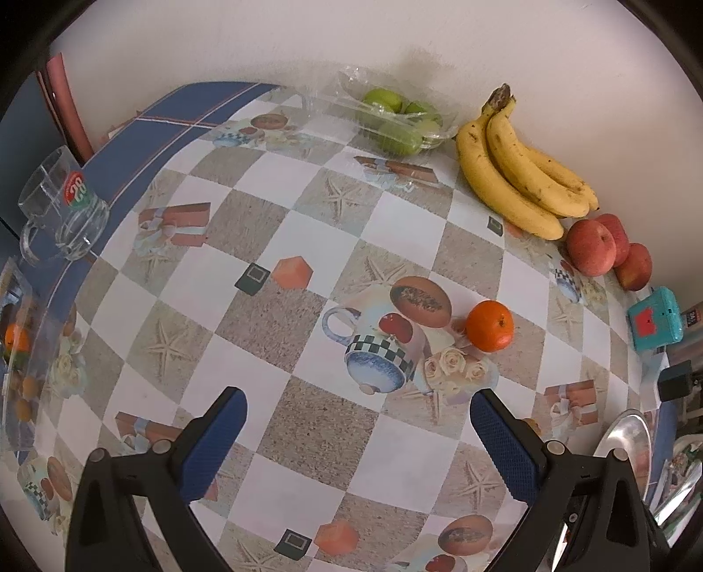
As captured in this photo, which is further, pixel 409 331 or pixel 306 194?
pixel 306 194

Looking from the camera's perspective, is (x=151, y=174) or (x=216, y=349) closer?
(x=216, y=349)

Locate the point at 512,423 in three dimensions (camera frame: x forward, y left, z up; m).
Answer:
(0.078, -0.056, -0.040)

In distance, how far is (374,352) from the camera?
0.634 feet

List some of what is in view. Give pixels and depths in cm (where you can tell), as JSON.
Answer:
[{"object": "clear container", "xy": [18, 352]}, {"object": "glass mug", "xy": [62, 207]}, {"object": "orange", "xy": [489, 326], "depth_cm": 18.1}, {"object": "teal box", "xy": [655, 319]}]

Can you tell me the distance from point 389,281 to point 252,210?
138mm

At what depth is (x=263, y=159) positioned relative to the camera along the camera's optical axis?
0.24 m

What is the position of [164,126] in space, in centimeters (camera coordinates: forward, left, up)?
(26.9, 30.3, 29.0)

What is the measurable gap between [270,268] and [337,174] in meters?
0.12

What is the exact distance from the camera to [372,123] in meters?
0.24

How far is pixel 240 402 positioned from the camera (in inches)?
3.98

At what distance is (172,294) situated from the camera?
187mm

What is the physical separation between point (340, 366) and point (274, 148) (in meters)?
0.24

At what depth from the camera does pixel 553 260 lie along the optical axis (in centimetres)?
25.5

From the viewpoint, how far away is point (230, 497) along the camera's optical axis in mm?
141

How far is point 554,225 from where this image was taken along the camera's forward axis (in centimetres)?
23.9

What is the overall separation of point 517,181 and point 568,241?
0.11 metres
